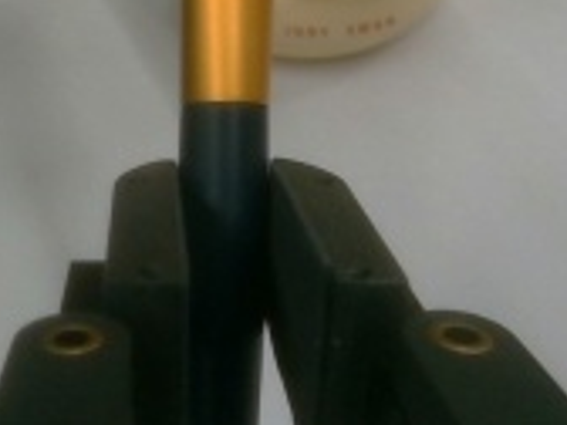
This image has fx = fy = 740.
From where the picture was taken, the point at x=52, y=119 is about 0.25 m away.
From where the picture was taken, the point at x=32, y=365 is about 0.06 m away.
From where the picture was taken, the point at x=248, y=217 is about 0.09 m away.
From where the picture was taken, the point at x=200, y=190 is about 0.09 m away.
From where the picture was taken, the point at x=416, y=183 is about 0.24 m away.
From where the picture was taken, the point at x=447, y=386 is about 0.06 m away.
